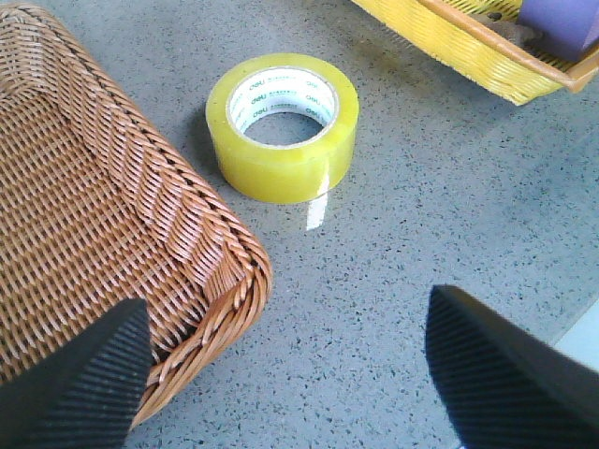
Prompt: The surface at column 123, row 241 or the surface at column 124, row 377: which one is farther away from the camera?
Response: That's the surface at column 123, row 241.

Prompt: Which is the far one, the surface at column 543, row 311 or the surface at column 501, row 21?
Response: Farther: the surface at column 501, row 21

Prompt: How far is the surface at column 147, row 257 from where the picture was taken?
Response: Close to 30.8 centimetres.

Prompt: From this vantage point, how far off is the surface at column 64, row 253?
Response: About 31.1 centimetres.

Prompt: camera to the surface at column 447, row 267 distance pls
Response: Maybe 31.2 centimetres.

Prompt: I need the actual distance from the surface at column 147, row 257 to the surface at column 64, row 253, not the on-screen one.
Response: About 5.6 centimetres.

